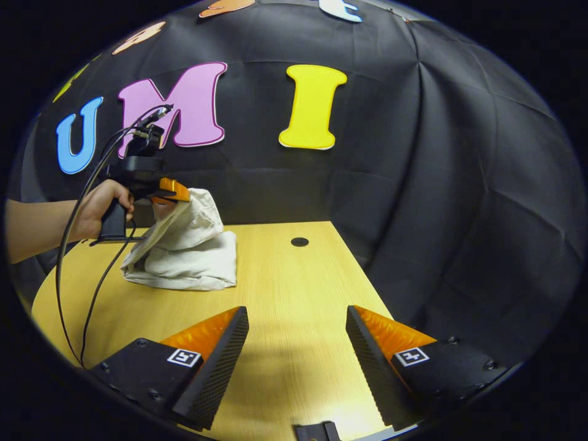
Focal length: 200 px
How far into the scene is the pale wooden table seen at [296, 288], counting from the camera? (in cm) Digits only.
39
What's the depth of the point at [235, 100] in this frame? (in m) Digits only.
0.41
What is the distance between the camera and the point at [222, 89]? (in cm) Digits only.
39
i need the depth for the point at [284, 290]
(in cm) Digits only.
39
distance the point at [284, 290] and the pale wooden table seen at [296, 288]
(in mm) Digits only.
25
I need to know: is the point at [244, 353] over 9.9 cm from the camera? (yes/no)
yes
